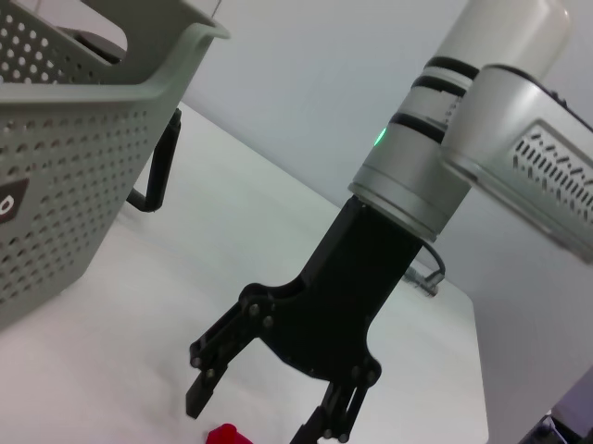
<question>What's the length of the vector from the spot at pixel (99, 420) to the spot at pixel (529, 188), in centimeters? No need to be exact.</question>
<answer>Around 24 cm.</answer>
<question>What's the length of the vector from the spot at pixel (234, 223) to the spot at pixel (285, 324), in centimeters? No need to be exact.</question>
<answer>Around 33 cm.</answer>
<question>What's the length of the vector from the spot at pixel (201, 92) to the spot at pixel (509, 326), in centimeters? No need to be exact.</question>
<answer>Around 62 cm.</answer>
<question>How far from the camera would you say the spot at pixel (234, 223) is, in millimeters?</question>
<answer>Around 615 mm.</answer>
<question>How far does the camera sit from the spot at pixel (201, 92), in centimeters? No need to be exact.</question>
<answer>Around 94 cm.</answer>
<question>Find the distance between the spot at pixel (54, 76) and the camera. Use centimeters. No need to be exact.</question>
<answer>Around 39 cm.</answer>
